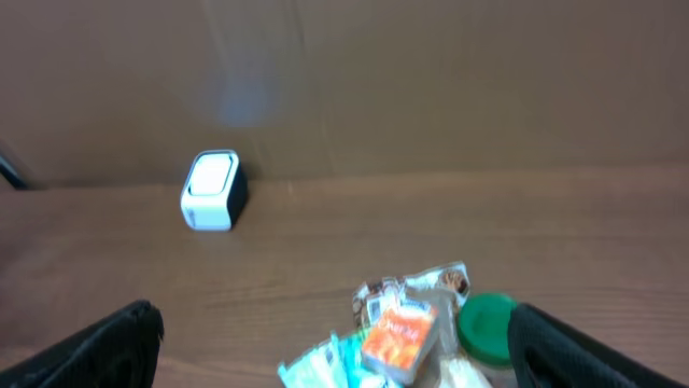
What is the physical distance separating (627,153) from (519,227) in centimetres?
25.0

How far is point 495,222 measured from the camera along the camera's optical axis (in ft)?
1.72

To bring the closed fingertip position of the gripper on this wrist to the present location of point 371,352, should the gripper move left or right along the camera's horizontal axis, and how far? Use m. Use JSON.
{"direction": "right", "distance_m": 0.028}

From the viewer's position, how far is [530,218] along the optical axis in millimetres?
519

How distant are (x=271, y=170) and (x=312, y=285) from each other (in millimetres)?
298

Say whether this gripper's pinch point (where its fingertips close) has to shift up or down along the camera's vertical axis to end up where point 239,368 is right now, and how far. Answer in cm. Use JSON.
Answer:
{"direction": "down", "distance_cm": 17.3}

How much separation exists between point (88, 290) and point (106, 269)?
4.2cm

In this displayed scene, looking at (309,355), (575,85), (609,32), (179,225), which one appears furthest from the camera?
(179,225)

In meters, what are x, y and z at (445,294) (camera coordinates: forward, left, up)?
(0.372, -0.111, -0.109)

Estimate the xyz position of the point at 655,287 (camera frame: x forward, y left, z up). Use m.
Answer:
(0.404, -0.366, -0.110)

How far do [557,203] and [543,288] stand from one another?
0.17 metres

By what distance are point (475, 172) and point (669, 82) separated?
28.9cm

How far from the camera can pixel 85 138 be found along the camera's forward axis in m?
0.75

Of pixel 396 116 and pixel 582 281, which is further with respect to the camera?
pixel 396 116

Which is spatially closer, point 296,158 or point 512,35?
point 512,35

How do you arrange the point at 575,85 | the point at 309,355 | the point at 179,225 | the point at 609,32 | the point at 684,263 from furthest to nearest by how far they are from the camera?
the point at 179,225
the point at 575,85
the point at 609,32
the point at 684,263
the point at 309,355

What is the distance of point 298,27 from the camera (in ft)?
1.73

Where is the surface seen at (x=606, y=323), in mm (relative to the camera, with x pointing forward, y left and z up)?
(380, -291, -144)

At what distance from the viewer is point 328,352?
388mm

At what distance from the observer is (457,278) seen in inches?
15.35

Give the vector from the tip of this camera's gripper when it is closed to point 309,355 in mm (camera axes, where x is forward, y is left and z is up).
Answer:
(299, 36, -149)

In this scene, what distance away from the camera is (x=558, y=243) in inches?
18.73

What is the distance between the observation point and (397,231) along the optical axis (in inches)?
21.43

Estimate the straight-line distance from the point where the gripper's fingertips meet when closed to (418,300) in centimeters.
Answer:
30.2

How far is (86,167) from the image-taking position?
80.1 cm

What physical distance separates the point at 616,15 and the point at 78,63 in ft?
2.83

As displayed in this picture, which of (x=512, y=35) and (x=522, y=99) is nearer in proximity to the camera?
(x=512, y=35)
